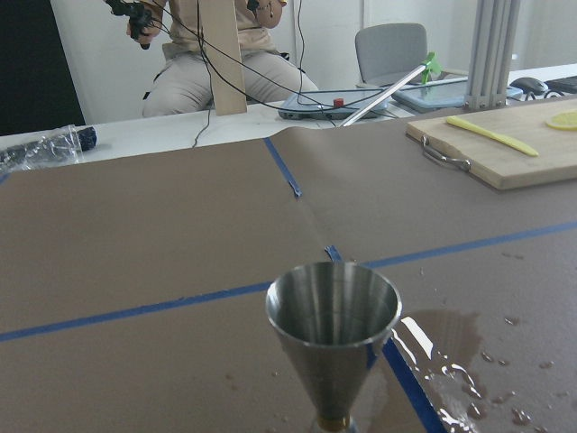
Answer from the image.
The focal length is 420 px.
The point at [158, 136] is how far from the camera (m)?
1.119m
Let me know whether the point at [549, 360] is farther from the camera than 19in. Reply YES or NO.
NO
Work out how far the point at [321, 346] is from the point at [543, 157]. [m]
0.479m
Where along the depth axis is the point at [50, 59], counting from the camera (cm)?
209.9cm
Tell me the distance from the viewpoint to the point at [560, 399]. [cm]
23.6cm
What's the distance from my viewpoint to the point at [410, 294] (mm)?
324mm
